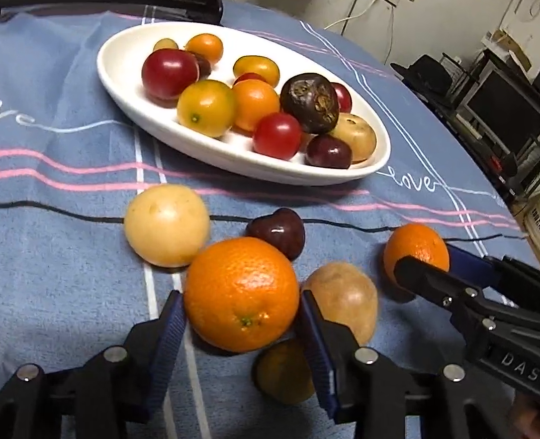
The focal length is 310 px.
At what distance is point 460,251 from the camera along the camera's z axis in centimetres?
17.7

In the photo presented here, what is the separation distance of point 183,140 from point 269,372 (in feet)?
0.39

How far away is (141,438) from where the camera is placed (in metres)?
0.09

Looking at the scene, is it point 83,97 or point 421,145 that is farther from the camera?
point 421,145

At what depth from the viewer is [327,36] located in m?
0.54

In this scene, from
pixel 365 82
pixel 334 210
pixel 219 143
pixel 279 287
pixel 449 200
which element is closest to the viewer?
pixel 279 287

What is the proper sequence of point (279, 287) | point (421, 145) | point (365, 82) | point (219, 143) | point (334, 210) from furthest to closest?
1. point (365, 82)
2. point (421, 145)
3. point (334, 210)
4. point (219, 143)
5. point (279, 287)

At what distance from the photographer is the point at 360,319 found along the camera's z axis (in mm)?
121

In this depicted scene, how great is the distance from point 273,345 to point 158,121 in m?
0.12

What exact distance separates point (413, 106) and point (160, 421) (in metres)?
0.54

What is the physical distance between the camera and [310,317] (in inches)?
4.08

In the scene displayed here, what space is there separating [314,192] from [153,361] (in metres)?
0.17

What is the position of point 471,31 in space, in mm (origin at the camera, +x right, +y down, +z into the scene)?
(1074, -955, 1097)

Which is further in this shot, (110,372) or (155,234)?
(155,234)

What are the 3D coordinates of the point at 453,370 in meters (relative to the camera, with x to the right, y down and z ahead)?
(0.054, 0.043, 0.068)

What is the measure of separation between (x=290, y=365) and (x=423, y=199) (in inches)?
9.19

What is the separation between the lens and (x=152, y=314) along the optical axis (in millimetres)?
121

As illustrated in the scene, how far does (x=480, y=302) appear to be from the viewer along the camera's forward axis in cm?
11.4

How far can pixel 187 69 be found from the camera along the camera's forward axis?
0.19m

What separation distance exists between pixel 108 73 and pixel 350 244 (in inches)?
7.84

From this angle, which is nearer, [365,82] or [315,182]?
[315,182]

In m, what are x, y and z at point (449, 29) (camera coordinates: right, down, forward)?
(0.915, -0.923, 1.098)

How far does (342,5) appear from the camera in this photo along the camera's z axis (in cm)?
96.8
